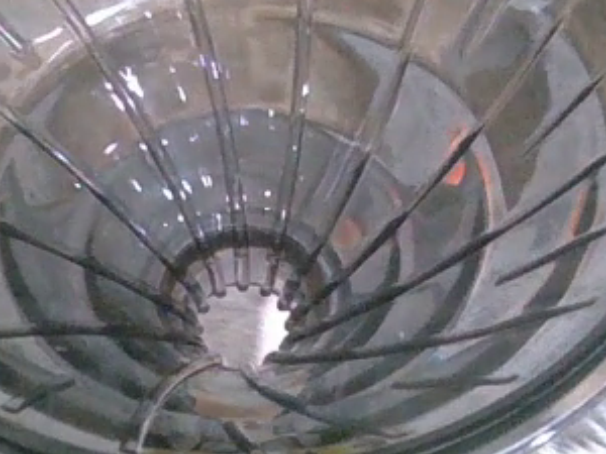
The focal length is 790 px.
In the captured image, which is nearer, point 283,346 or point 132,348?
point 132,348

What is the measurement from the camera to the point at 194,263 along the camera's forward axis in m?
0.15

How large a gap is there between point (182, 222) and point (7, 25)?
0.05 metres

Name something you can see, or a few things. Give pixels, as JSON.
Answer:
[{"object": "clear ribbed dripper", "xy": [245, 128]}]

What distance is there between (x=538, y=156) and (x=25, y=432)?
0.251ft

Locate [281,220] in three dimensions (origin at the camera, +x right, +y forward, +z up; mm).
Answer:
(-4, 149, 1)

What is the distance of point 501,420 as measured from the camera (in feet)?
0.22

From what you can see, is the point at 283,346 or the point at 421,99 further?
the point at 283,346

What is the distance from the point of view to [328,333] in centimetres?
14.4

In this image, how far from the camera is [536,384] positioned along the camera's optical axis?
0.236 ft

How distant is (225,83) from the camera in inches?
5.40

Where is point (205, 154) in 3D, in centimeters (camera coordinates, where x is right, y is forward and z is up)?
(-1.8, 14.3, 1.3)

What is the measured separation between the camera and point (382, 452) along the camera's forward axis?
0.07 metres

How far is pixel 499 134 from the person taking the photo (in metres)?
0.12

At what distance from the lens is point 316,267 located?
15.0 cm

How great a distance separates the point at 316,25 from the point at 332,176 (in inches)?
1.06

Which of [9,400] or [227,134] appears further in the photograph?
[227,134]

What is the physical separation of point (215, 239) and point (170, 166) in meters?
0.02
